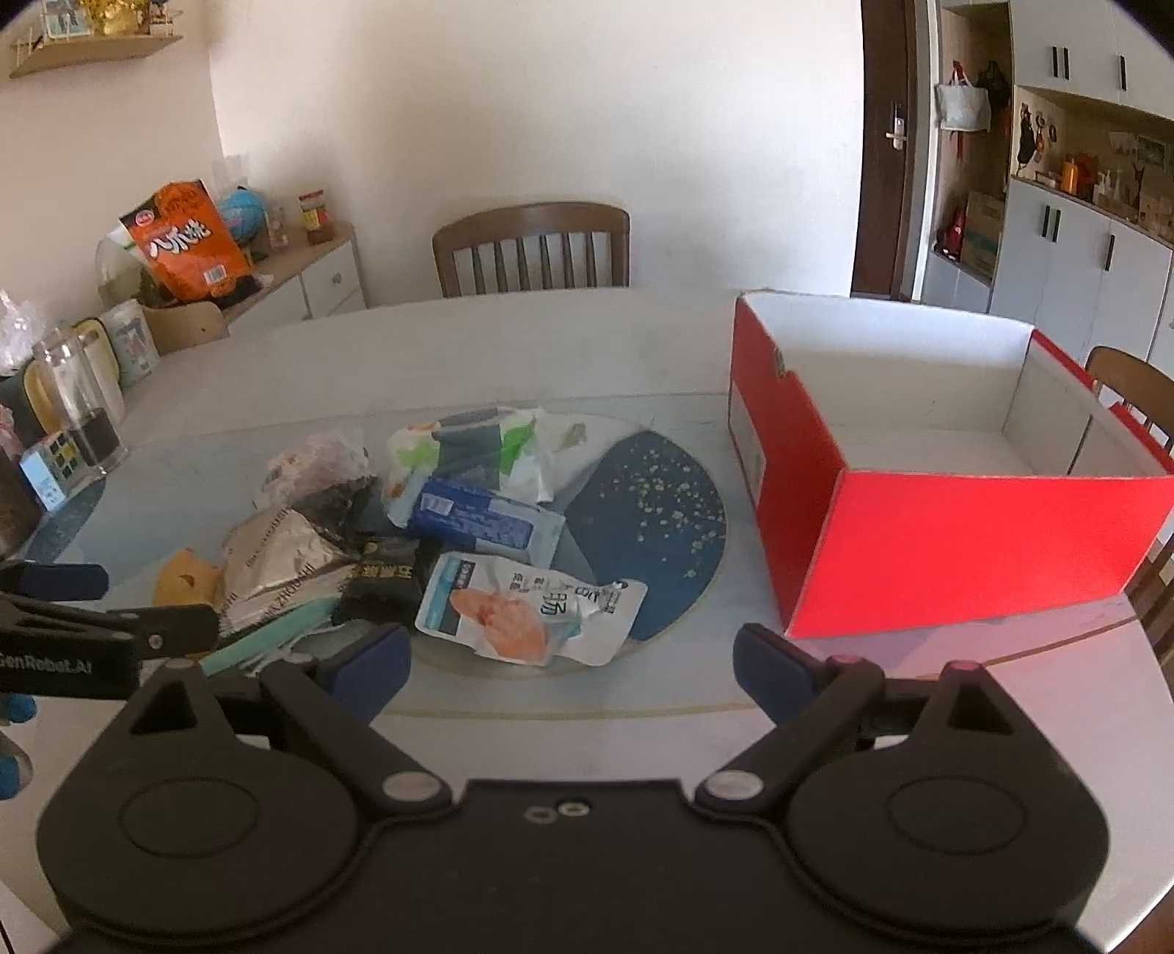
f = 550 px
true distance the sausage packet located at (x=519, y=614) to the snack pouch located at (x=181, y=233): 871mm
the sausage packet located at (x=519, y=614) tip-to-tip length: 105mm
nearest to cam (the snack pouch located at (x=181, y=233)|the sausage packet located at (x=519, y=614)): the sausage packet
